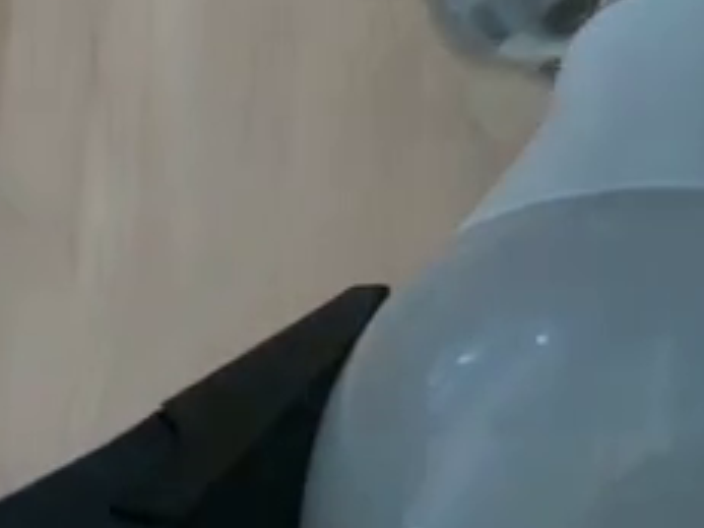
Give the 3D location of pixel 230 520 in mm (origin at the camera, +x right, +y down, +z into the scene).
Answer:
(-8, 17, 70)

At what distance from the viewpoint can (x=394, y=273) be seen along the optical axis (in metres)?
0.270

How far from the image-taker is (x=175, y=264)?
31.6 centimetres

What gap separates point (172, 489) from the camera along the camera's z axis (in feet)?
0.225

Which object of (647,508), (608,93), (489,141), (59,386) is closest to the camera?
(647,508)

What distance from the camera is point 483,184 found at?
254 millimetres

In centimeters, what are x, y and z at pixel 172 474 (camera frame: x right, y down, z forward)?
(-1.1, 1.4, 7.0)

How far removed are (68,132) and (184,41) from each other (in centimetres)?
5.6

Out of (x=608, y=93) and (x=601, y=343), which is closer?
(x=601, y=343)

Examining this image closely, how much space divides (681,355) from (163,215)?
272 mm

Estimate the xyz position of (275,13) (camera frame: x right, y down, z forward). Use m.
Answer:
(-0.021, -0.074, 0.294)

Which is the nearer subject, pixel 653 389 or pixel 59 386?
pixel 653 389

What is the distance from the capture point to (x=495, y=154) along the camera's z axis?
0.827ft

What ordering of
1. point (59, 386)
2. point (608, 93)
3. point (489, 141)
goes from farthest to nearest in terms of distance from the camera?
point (59, 386), point (489, 141), point (608, 93)

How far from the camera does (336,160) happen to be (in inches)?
11.07

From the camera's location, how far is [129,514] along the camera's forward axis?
0.066m

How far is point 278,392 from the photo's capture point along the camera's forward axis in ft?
0.271

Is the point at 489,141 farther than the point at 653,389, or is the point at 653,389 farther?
the point at 489,141

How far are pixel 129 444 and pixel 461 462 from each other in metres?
0.025

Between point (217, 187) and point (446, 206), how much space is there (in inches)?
3.10

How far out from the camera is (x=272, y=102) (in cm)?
29.5

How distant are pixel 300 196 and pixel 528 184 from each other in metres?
0.215
